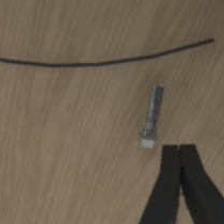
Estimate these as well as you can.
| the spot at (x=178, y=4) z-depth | 7.2 inches |
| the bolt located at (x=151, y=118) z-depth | 8.4 inches |
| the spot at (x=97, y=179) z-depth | 10.4 inches |
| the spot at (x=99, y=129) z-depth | 9.4 inches |
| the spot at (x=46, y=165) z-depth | 10.5 inches |
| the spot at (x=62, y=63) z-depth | 8.6 inches |
